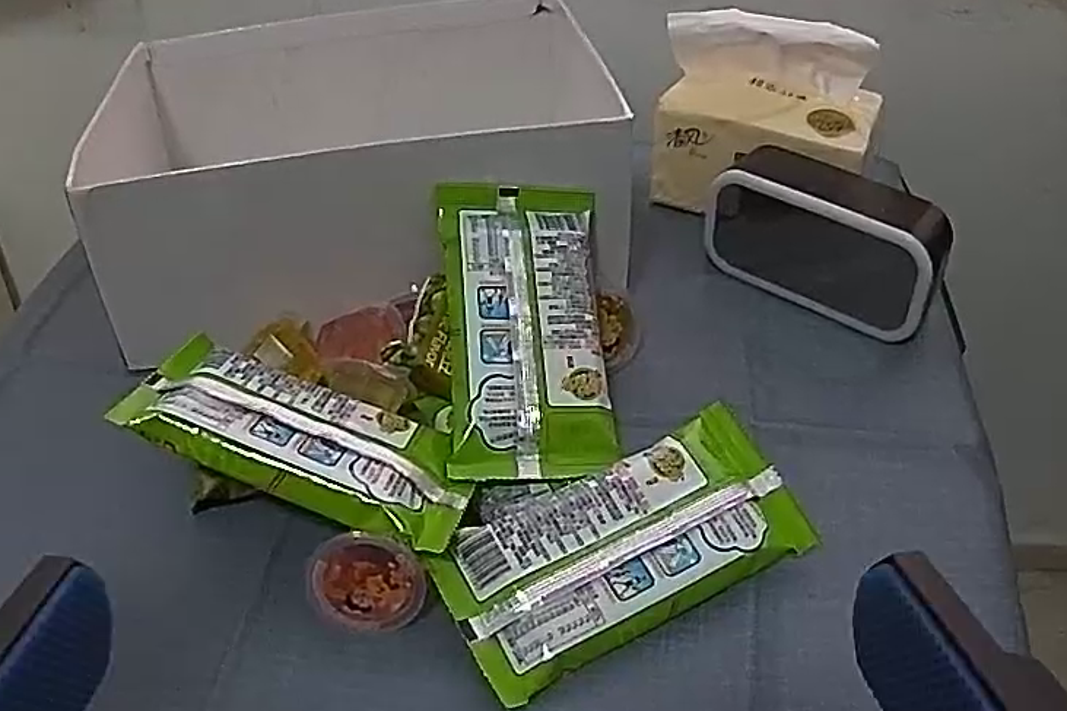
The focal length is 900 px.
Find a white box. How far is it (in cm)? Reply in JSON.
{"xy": [251, 175], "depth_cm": 41.9}
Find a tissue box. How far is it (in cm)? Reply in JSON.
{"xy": [713, 116], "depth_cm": 52.6}
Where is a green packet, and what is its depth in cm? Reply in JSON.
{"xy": [551, 584], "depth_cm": 33.5}
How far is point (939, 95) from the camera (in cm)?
66.4
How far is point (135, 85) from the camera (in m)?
0.550
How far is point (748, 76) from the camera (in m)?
0.531
